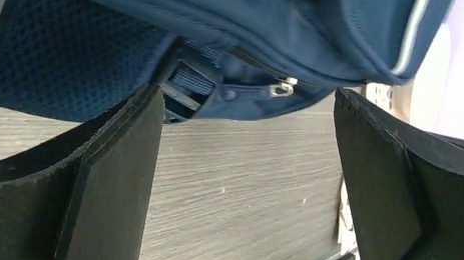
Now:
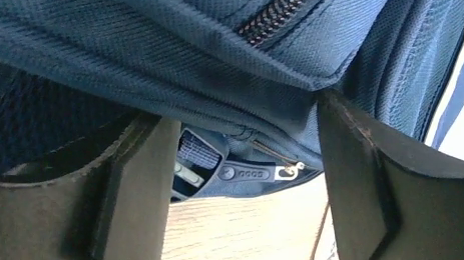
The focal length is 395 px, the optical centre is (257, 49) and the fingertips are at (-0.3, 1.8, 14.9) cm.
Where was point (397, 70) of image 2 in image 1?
out of view
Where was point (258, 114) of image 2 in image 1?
[231, 17]
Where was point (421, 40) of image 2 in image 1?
out of view
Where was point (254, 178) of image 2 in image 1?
[252, 97]
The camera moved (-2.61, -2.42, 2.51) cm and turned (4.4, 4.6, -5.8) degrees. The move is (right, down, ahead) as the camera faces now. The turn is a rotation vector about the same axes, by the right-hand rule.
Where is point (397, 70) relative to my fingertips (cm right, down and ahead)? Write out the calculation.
Same point in image 1: out of view, so can't triangulate
Estimated depth: about 14.1 cm
Right of the camera = (x - centre x) * depth / focal length = (397 - 257) * 14.1 / 395 = 5.0 cm
Down from the camera = (y - centre y) * depth / focal length = (70 - 49) * 14.1 / 395 = 0.7 cm
Offset = (right, down, depth) - fingertips = (5.0, 0.7, 14.1) - (-0.3, 1.8, 14.9) = (5.3, -1.1, -0.8) cm
Would closing now pinch that exact spot? no
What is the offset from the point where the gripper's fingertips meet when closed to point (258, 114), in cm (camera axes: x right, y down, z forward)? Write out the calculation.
Same point in image 1: (231, 17)
Lens distortion: small
Corrected for the turn = (231, 17) rotated by (-4.4, -4.6, 5.8) degrees = (201, 43)
Disparity in y = 43 - 114 = -71 px
Pixels from centre = 43 - 49 = -6 px
Depth = (focal length * move down - pixels from centre * move ahead) / disparity = (395 * (-2.42) - (-6) * 2.51) / (-71) = (-955.9 - (-15.06)) / (-71) = -940.84 / (-71) = 13.3 cm
Right of the camera = (x - centre x) * depth / focal length = (258 - 257) * 13.3 / 395 = 0.0 cm
Down from the camera = (y - centre y) * depth / focal length = (114 - 49) * 13.3 / 395 = 2.2 cm
Offset = (right, down, depth) - fingertips = (0.0, 2.2, 13.3) - (-0.3, 1.8, 14.9) = (0.3, 0.4, -1.6) cm
Would closing now pinch that exact spot? maybe
